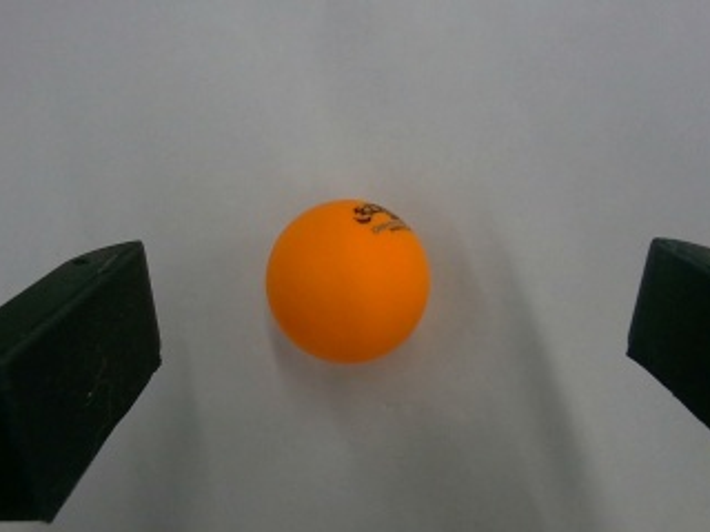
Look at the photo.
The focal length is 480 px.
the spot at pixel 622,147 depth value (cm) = 14.3
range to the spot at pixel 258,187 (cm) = 14.8
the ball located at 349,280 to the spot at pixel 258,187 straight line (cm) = 5.9
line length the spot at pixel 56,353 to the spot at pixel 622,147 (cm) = 15.1
